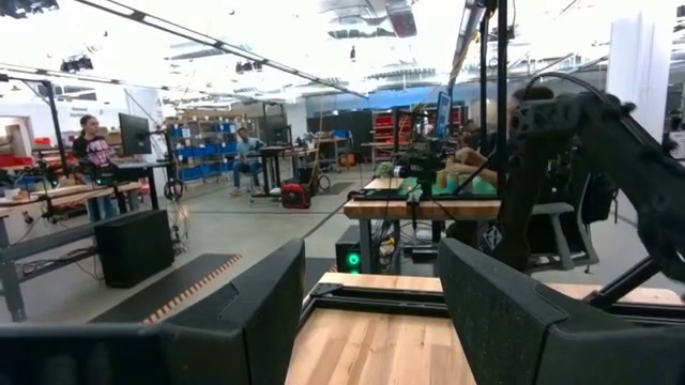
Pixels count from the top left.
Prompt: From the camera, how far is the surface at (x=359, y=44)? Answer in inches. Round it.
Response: The camera is 210in from the surface at (x=359, y=44).

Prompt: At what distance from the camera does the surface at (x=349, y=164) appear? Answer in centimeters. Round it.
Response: Estimated at 581cm.

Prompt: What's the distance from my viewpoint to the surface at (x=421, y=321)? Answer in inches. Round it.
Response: I'd estimate 26in.

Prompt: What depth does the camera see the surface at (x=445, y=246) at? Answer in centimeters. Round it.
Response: Its depth is about 10cm.

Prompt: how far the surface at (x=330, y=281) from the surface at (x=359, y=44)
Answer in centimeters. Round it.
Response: Estimated: 517cm.

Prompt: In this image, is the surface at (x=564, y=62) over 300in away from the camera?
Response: No

